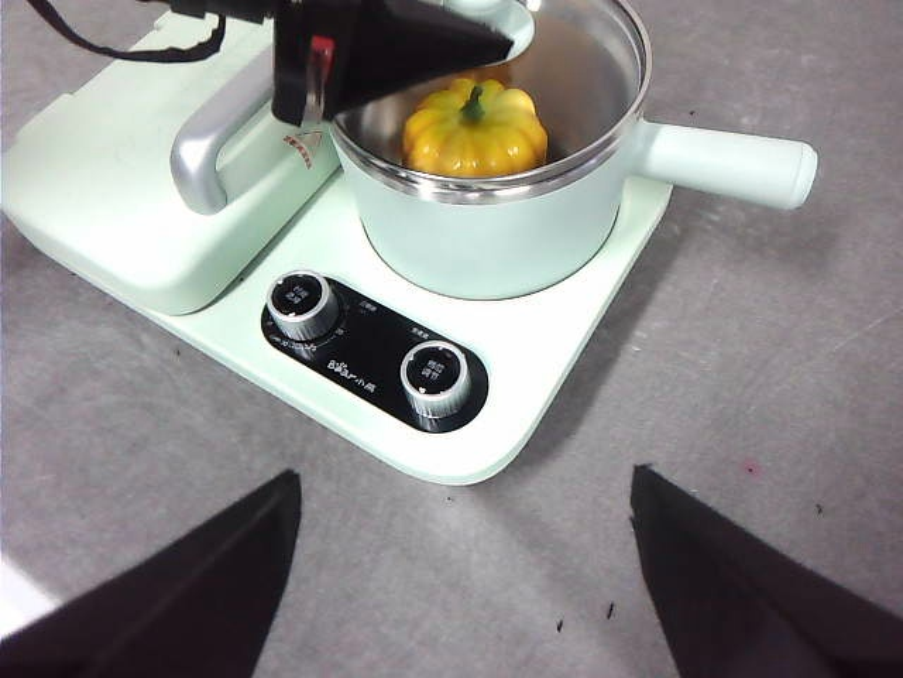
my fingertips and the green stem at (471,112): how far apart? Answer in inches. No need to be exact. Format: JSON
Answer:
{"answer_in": 10}
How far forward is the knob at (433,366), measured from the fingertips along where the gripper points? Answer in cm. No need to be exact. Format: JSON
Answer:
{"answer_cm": 18}
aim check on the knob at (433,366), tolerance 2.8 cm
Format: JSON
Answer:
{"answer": false}
